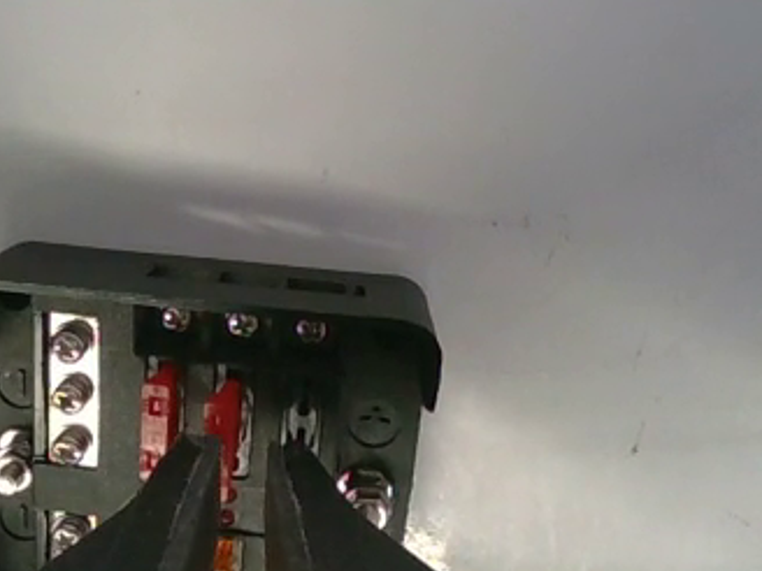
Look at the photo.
**Question:** Distance the end effector must still advance to come level with the red fuse at (161,388)?
**Answer:** approximately 1.5 cm

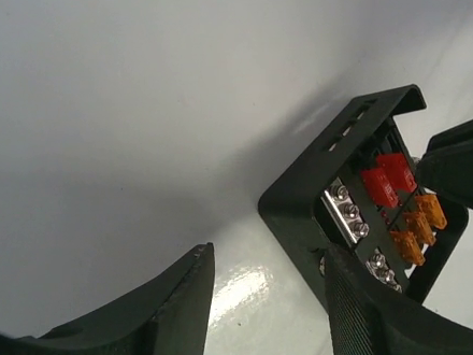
**Question:** Distance the end effector must still advance to come level with the red fuse at (377,185)?
**Answer:** approximately 3.5 cm

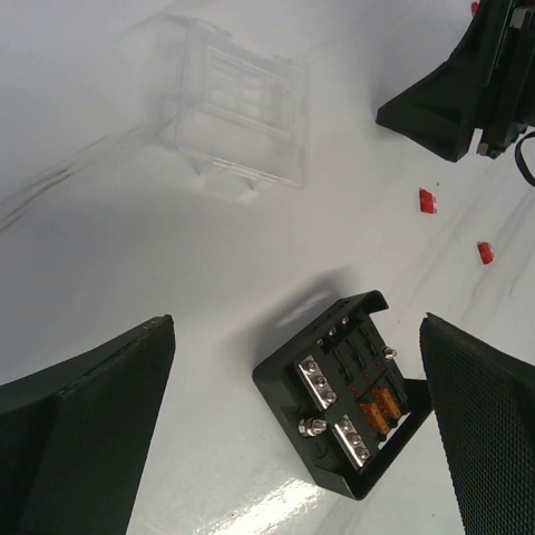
**Question:** Distance the end effector must still advance to come level with the red fuse at (486,247)?
**Answer:** approximately 18.3 cm

